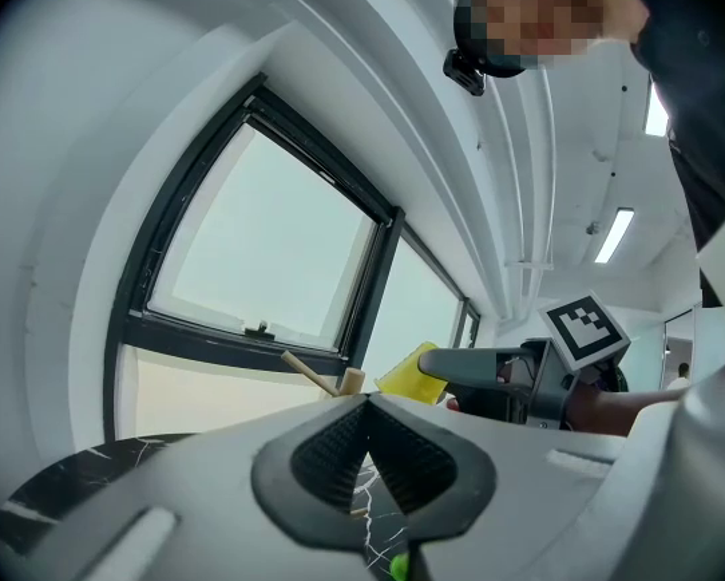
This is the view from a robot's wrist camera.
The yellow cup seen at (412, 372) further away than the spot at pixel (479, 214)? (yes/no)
No

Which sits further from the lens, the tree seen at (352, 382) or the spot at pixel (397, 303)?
spot at pixel (397, 303)

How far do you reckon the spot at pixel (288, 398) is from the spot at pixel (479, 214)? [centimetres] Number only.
155.6

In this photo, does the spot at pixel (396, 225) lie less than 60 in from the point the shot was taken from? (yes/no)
Yes

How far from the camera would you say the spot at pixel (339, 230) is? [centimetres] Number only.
93.1

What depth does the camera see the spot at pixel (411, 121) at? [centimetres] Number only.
71.7

